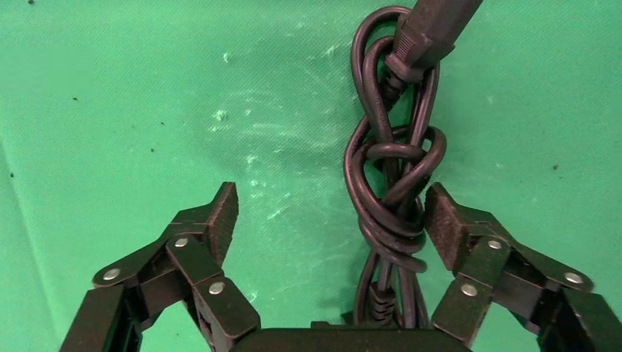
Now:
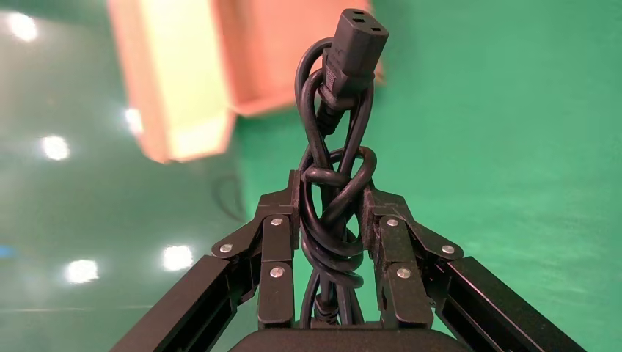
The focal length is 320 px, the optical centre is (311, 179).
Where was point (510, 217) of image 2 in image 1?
[282, 26]
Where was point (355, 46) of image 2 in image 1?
moved
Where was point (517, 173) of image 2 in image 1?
out of view
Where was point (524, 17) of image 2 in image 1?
out of view
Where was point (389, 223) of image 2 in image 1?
on the gripper
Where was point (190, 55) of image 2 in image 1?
out of view
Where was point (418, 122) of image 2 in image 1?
out of view
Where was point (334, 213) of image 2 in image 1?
moved
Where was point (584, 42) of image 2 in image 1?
out of view
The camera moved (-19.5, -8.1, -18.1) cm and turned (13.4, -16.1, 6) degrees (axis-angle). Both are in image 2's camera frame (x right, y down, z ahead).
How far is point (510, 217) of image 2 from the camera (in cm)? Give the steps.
Match in image 1: (282, 26)
Lens distortion: small
With the camera's turn undone = (282, 26) rotated by (-13.4, 16.1, -6) degrees = (361, 108)
Shift in x = 361 - 510 = -149 px
Pixels from centre = 361 - 311 = 50 px
Depth = (focal length * move right - pixels from centre * move ahead) / shift = (320 * (-19.5) - 50 * (-18.1)) / (-149) = (-6240 - (-905)) / (-149) = -5335 / (-149) = 35.8 cm
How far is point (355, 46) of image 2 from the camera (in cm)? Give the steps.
Match in image 1: it moved, so can't triangulate
Depth ≈ 12.5 cm
